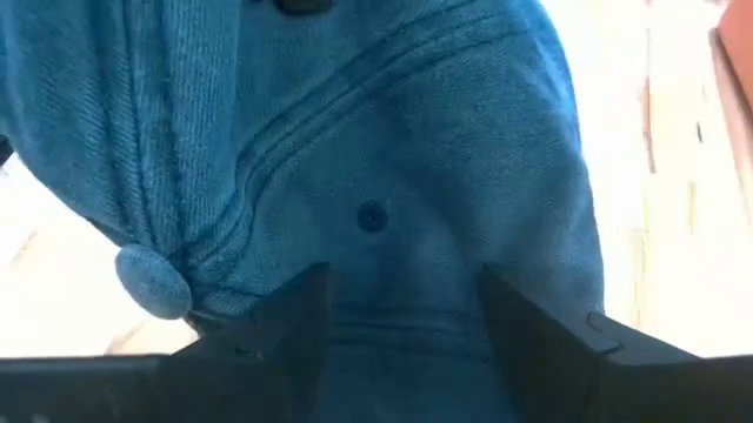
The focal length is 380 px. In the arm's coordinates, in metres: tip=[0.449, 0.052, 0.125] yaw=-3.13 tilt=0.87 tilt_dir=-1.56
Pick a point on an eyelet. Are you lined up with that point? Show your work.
Eyelet: pixel (371, 217)
Going straight down, the gripper lands at: (410, 280)
Gap right in the image ≈ -0.012 m
Gap up in the image ≈ 0.016 m
Image right, in the arm's axes = (cos(yaw), sin(yaw)) = (cos(-3.13), sin(-3.13)) = (-1.000, -0.012)
Image up, in the arm's axes = (-sin(yaw), cos(yaw)) = (0.012, -1.000)
Move = gap right × image right + gap up × image up = -0.012 × (-1.000, -0.012) + 0.016 × (0.012, -1.000) = (0.012, -0.016) m
Goal = tip + move = (0.449, 0.052) + (0.012, -0.016) = (0.461, 0.036) m
Length of the move = √(0.012² + (-0.016)²) = 0.02000 m
Lined up (within 0.02 m)? 0.02000 ≥ 0.02, so no
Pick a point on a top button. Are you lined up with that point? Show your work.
Top button: pixel (154, 282)
Going straight down, the gripper lands at: (410, 280)
Gap right in the image ≈ -0.068 m
Gap up in the image ≈ -0.004 m
Image right, in the arm's axes = (cos(yaw), sin(yaw)) = (cos(-3.13), sin(-3.13)) = (-1.000, -0.012)
Image up, in the arm's axes = (-sin(yaw), cos(yaw)) = (0.012, -1.000)
Move = gap right × image right + gap up × image up = -0.068 × (-1.000, -0.012) + (-0.004) × (0.012, -1.000) = (0.068, 0.005) m
Goal = tip + move = (0.449, 0.052) + (0.068, 0.005) = (0.517, 0.057) m
Length of the move = √(0.068² + 0.005²) = 0.068 m
Lined up (within 0.02 m)? 0.068 ≥ 0.02, so no
